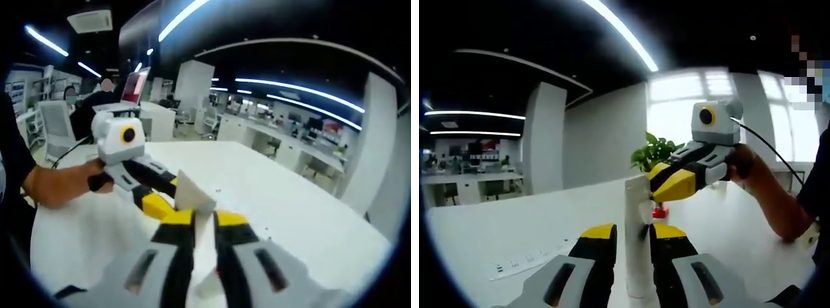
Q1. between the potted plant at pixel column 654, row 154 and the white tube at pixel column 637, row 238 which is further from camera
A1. the potted plant

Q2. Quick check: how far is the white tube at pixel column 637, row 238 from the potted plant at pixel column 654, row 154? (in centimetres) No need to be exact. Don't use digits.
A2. seventy-three centimetres

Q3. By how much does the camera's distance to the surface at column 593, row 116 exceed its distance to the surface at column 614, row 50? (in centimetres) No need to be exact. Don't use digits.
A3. one hundred thirty-six centimetres

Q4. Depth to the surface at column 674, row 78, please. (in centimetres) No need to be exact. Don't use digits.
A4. two hundred twenty centimetres

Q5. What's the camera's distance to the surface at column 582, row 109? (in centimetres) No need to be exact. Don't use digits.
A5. three hundred thirty-two centimetres

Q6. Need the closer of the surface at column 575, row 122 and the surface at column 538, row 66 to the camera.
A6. the surface at column 538, row 66

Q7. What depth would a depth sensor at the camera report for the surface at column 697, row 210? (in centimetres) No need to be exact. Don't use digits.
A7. forty-eight centimetres

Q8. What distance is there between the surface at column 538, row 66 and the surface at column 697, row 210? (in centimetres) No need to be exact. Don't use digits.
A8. two hundred ninety centimetres

